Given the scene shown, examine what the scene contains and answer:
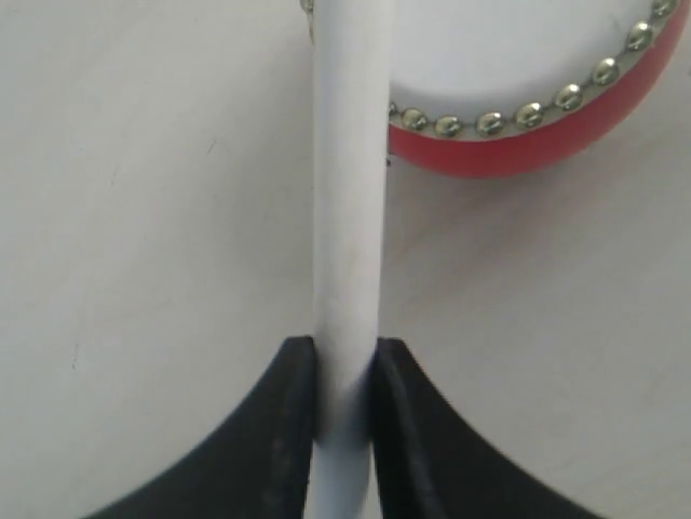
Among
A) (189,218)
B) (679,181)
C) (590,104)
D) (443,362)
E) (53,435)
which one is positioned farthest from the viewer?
(53,435)

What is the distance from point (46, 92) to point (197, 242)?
0.15 m

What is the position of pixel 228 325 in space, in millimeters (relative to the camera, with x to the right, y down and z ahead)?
(-68, 53, 314)

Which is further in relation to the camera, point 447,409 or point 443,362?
point 443,362

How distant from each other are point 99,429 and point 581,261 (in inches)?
11.99

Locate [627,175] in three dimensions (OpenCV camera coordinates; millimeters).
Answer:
(131, -27, 246)

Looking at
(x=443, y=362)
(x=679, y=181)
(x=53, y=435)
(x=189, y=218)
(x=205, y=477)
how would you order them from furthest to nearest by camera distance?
1. (x=53, y=435)
2. (x=189, y=218)
3. (x=443, y=362)
4. (x=679, y=181)
5. (x=205, y=477)

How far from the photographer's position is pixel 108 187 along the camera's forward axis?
0.34 m

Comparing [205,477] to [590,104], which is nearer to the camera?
[205,477]

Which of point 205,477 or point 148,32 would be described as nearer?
point 205,477

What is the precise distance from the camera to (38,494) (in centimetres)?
36.1

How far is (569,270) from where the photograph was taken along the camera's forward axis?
0.834ft

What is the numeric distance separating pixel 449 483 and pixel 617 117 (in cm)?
16.1

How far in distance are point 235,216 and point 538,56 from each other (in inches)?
7.84

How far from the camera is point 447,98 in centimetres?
16.8

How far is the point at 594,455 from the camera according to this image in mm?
252

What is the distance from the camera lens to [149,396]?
331 mm

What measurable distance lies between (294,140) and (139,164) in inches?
4.12

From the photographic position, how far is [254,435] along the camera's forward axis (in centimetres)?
7.7

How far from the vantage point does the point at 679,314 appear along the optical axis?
0.24 metres

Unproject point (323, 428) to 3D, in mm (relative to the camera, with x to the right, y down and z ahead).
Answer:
(-4, 39, 109)

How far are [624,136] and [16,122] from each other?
371mm

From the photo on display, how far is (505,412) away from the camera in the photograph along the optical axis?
264 millimetres
